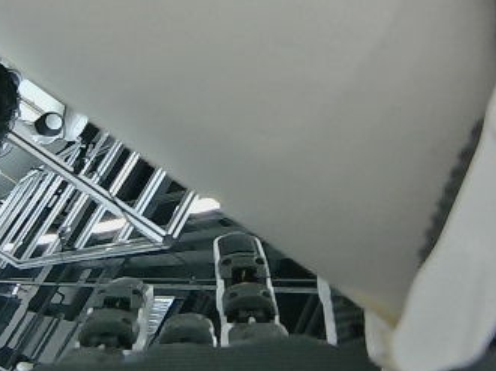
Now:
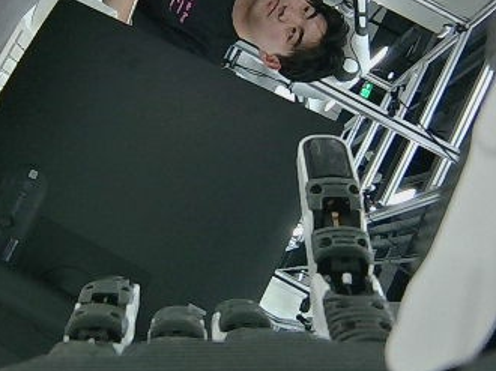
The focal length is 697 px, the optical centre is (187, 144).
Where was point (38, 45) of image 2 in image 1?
out of view
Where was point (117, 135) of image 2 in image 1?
out of view
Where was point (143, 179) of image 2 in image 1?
out of view
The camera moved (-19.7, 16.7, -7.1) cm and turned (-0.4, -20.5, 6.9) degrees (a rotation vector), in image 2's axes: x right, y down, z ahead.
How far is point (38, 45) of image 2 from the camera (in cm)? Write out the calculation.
In image 1: out of view, so can't triangulate
Depth by eye: about 69.7 cm
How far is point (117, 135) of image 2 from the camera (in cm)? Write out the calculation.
In image 1: out of view, so can't triangulate
Depth by eye: about 66.6 cm
